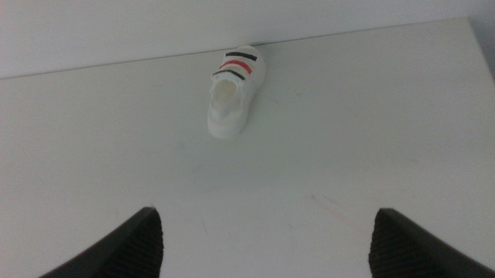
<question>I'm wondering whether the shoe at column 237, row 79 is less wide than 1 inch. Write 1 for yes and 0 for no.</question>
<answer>0</answer>
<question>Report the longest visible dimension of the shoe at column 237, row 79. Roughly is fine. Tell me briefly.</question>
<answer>Taking its longest dimension, the shoe at column 237, row 79 measures about 5 inches.</answer>
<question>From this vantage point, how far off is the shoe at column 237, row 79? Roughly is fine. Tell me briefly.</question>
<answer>The shoe at column 237, row 79 is at a depth of 16 inches.</answer>
